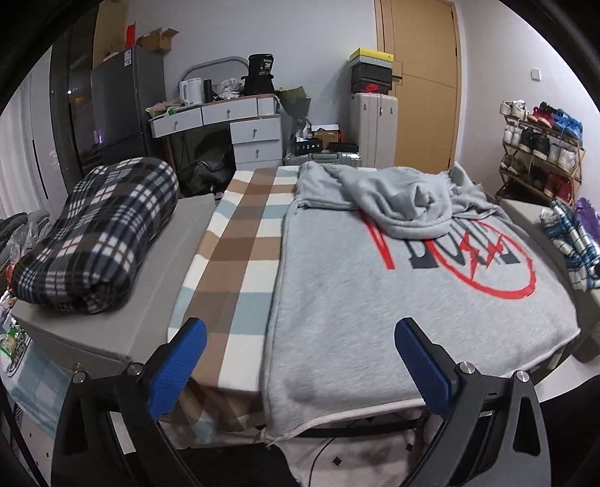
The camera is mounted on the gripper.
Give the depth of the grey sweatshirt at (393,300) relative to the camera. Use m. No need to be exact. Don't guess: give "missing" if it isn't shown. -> 0.3 metres
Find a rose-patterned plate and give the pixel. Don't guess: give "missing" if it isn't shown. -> missing
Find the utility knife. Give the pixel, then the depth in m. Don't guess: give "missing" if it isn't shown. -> missing
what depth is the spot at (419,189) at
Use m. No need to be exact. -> 0.4 metres
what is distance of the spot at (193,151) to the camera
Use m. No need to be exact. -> 1.8 metres
